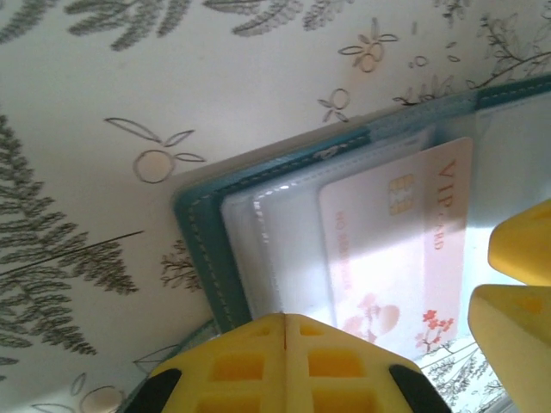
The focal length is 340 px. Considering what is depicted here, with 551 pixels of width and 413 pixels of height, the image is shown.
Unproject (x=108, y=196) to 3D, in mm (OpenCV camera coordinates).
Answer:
(-38, -2, 75)

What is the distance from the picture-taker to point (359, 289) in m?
0.106

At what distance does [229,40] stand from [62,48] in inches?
1.31

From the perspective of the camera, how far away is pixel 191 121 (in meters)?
0.077

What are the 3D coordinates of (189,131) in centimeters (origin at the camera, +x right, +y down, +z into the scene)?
(-2.1, -1.8, 7.8)

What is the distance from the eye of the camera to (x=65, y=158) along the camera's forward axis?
6.9 centimetres

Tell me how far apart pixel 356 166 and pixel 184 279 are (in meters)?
0.056

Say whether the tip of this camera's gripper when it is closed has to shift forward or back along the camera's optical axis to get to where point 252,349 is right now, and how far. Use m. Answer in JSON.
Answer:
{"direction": "back", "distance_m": 0.023}

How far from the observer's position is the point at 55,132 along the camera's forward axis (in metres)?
0.067

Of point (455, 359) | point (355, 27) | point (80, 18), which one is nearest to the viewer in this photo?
point (80, 18)

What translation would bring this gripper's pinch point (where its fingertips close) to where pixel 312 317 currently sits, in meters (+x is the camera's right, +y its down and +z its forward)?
(0.009, -0.001, 0.008)

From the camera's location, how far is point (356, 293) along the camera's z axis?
0.348 ft

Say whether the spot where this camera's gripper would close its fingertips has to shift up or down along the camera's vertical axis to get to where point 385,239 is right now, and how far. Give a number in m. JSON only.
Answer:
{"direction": "up", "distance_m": 0.024}

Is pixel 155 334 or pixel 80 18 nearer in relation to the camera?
pixel 80 18

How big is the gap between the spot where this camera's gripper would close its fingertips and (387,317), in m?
0.043

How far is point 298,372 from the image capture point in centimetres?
6.2

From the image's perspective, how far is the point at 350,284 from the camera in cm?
10.4

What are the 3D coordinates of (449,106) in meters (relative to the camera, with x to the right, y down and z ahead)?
(0.053, -0.031, 0.104)

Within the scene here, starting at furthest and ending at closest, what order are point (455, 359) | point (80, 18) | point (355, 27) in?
point (455, 359), point (355, 27), point (80, 18)

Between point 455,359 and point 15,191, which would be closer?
point 15,191

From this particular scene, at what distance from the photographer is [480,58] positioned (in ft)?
0.363

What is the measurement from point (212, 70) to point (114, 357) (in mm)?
77

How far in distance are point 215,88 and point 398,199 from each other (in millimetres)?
60

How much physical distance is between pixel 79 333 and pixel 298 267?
0.189 feet

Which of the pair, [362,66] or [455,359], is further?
[455,359]

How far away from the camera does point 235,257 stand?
87 millimetres

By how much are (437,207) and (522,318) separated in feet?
0.146
